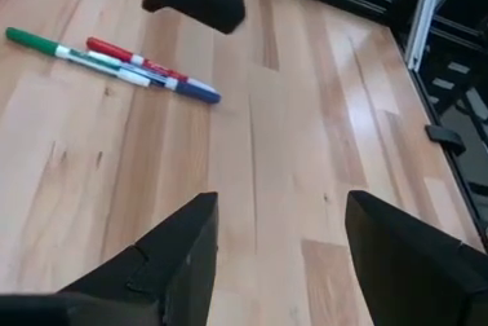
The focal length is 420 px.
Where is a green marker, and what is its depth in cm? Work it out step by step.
Pixel: (20, 36)
Edges: (5, 31), (149, 79)
Size in pixels = √((149 − 5)² + (79 − 31)²) = 152 px
Real size ≈ 13.6 cm
Distance from the camera = focal length × real size ÷ size in pixels = 420 × 13.6 ÷ 152 = 37.6 cm
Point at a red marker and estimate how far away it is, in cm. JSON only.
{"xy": [97, 45], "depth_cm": 41.5}
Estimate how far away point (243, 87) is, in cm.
47.2
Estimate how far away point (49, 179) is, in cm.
31.6
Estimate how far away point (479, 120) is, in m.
2.422
